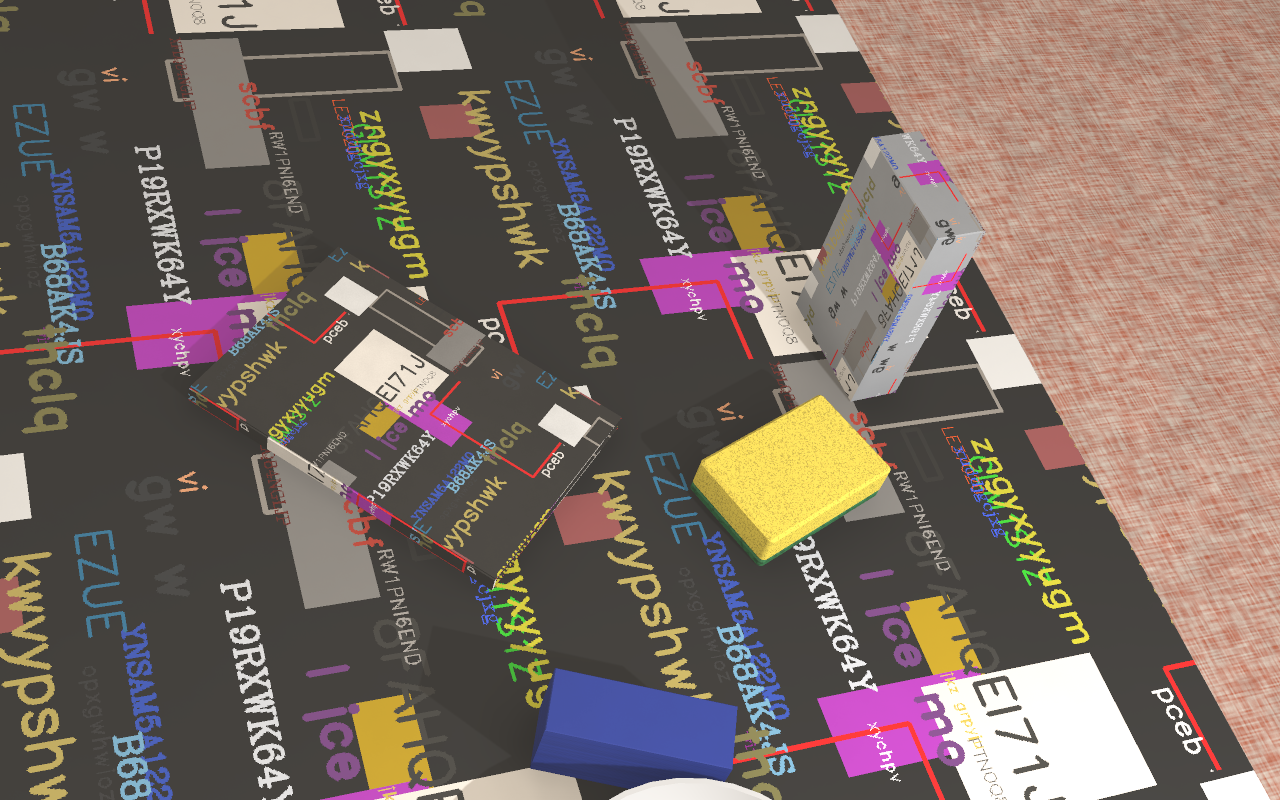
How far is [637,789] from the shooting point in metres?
0.874

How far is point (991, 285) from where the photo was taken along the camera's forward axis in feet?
7.117

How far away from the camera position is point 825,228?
123.3 cm

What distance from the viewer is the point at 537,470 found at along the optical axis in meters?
1.024

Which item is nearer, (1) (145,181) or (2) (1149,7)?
(1) (145,181)

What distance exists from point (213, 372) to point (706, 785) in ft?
1.301

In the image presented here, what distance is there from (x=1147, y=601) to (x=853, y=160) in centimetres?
41.5

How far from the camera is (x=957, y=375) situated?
1.171m

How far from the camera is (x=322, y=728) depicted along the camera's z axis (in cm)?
90.2

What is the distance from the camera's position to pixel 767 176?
4.111 feet

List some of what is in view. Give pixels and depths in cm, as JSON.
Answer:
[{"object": "box", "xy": [888, 264], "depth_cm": 105.8}, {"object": "sponge", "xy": [789, 479], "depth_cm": 104.0}]

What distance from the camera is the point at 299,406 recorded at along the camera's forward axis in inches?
39.88

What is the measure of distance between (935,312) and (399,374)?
35.1 centimetres

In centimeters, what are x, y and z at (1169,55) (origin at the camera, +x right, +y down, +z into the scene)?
(83.3, -54.2, 257.8)

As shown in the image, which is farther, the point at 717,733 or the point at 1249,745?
the point at 1249,745

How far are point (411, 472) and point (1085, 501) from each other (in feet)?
1.521

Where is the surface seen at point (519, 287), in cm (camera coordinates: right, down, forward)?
(-8.3, -7.8, 112.9)
